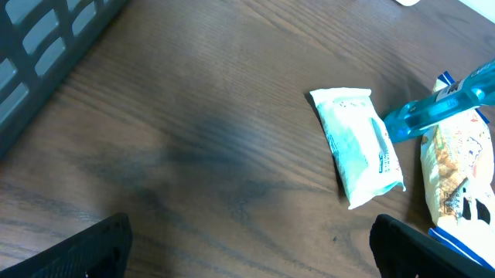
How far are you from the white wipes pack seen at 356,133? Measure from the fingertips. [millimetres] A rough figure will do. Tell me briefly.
About 182 mm from the white wipes pack seen at 356,133.
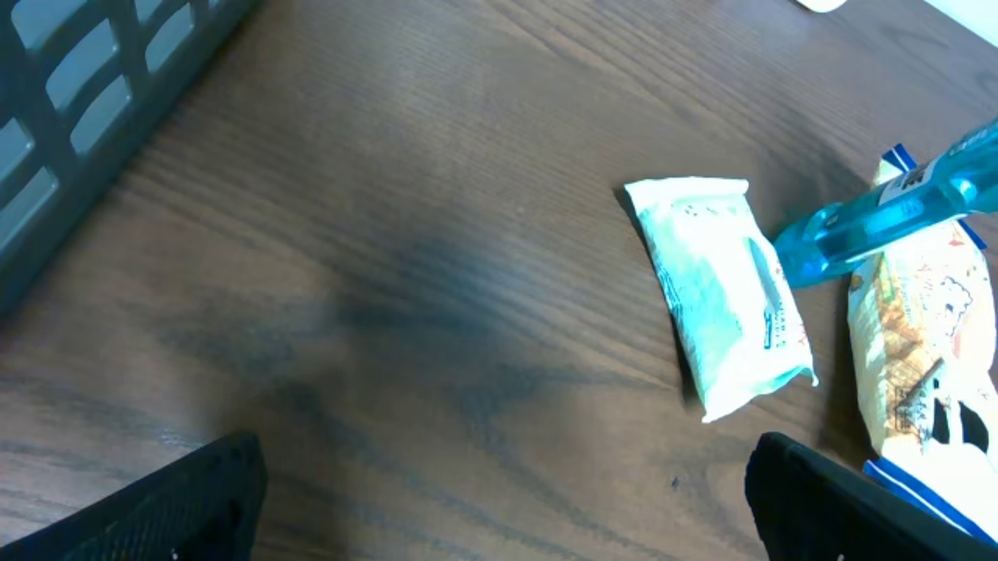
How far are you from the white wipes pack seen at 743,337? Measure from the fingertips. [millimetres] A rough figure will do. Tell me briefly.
About 173 mm from the white wipes pack seen at 743,337.
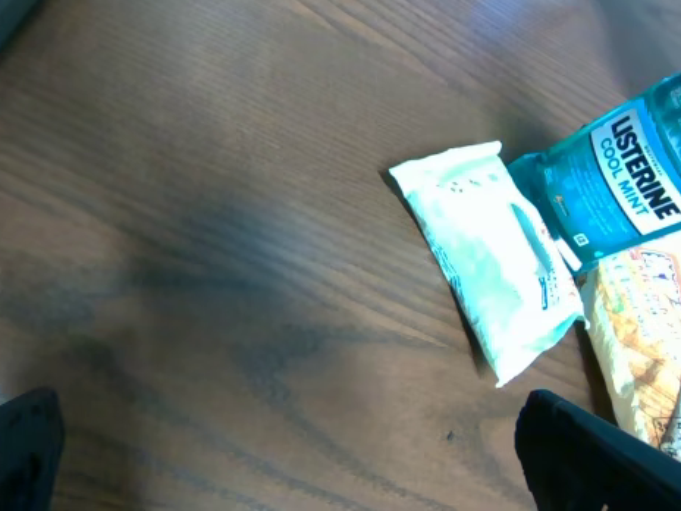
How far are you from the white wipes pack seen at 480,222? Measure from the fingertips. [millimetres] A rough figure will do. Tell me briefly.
About 184 mm from the white wipes pack seen at 480,222.
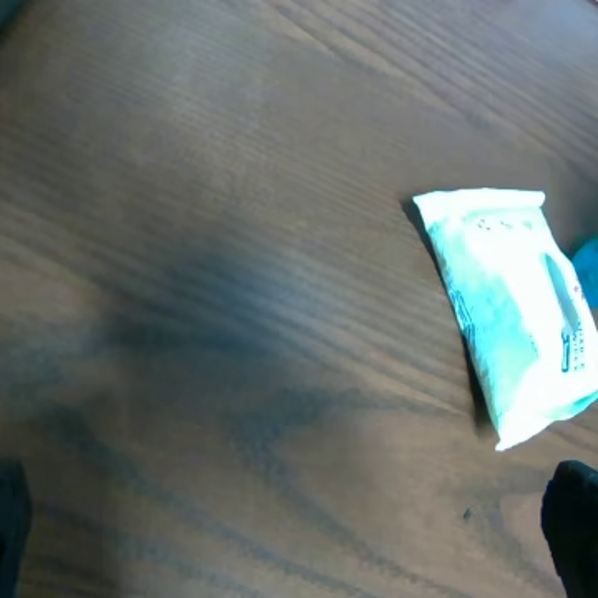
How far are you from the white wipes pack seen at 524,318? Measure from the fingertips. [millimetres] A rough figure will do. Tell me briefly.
About 176 mm from the white wipes pack seen at 524,318.
